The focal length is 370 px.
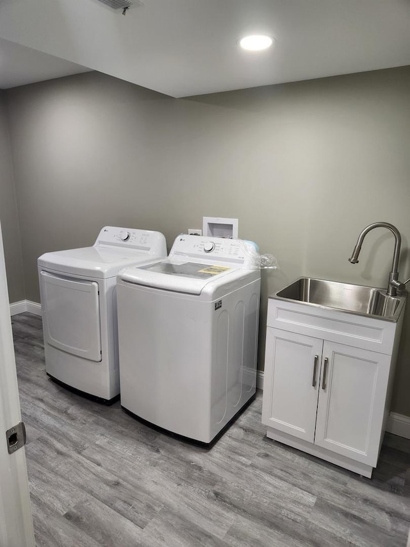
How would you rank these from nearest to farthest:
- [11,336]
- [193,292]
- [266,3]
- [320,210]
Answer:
[11,336] < [266,3] < [193,292] < [320,210]

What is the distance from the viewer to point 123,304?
7.24 feet

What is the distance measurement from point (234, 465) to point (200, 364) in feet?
1.92

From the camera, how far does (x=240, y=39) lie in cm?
162

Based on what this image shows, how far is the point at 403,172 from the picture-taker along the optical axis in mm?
2033

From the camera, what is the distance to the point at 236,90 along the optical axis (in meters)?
2.47

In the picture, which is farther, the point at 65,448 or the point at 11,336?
the point at 65,448

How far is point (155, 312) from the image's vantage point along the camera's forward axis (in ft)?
6.77

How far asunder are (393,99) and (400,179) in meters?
0.43

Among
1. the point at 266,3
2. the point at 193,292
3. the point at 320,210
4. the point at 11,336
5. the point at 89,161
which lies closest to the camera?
the point at 11,336

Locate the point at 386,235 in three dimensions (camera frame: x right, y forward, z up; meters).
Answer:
(1.06, 2.12, 0.22)

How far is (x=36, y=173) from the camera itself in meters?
3.79

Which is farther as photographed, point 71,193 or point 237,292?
point 71,193

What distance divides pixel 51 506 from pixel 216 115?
2506 millimetres

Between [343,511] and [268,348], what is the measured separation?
2.72 ft

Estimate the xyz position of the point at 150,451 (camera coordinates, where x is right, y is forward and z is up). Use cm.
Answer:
(-31, 208, -102)

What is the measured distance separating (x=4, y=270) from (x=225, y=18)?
1297 millimetres

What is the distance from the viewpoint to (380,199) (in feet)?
6.95

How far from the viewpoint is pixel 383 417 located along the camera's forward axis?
181 centimetres

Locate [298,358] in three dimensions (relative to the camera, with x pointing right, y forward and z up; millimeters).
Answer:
(507, 1986, -460)

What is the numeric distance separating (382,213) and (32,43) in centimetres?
203

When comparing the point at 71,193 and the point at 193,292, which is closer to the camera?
the point at 193,292

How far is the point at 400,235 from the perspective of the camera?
6.48 feet
